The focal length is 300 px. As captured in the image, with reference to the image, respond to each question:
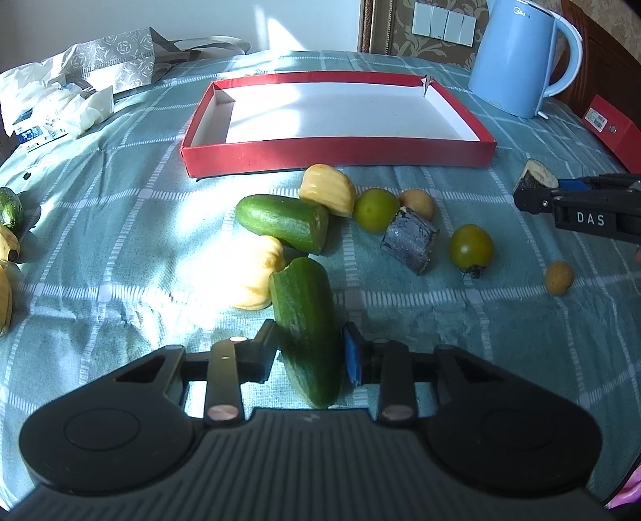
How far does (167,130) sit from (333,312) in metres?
0.321

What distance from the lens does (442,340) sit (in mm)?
169

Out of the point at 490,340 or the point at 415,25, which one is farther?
the point at 415,25

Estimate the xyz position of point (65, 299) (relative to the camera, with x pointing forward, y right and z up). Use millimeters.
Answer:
(178, -197, -36)

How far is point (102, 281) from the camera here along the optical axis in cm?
18.6

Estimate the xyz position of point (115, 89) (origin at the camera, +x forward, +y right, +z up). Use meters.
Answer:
(0.404, -0.366, 0.309)

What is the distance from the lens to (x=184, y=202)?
9.55 inches

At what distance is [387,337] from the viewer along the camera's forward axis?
0.171m

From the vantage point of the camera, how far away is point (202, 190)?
0.822ft

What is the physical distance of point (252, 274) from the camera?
0.174 metres

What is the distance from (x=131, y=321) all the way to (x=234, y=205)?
12.3 cm

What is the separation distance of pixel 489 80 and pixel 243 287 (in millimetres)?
544

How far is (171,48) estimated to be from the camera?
480 millimetres

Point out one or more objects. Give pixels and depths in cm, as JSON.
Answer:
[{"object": "greenish tomato", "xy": [470, 249], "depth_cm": 18.5}, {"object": "green round fruit", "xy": [377, 210], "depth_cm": 19.9}, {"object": "red box", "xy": [336, 154], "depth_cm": 25.5}]

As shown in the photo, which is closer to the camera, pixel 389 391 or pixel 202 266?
pixel 389 391

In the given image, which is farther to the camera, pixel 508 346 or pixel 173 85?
pixel 173 85

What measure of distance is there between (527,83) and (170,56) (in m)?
0.724

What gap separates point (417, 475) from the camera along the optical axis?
4.0cm
